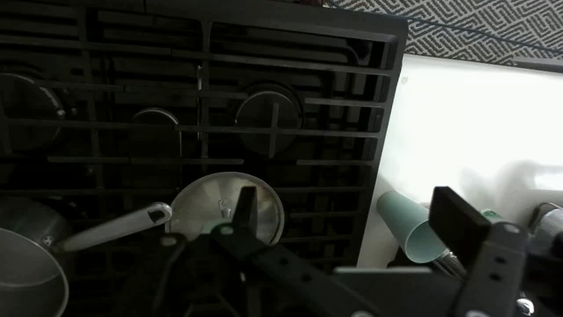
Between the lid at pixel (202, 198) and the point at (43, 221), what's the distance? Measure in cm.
Close to 20.7 cm.

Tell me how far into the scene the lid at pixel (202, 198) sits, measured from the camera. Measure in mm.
Roughly 511 mm from the viewpoint.

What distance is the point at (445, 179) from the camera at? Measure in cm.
It's roughly 65.6 cm from the lens.

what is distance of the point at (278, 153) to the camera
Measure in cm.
I'd say 55.0 cm.

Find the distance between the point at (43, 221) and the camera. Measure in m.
Around 0.421 m.

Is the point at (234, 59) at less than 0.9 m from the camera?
yep

